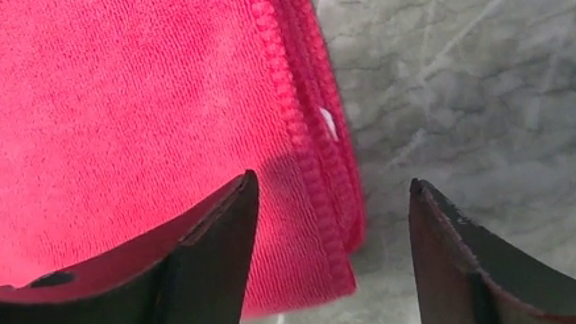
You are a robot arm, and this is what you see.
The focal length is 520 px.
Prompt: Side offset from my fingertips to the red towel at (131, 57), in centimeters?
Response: 6 cm left or so.

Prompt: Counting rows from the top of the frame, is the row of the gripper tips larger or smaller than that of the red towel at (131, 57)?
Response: The row number is larger for the gripper tips.

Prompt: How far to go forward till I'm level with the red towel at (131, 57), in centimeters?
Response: 3 cm ahead.

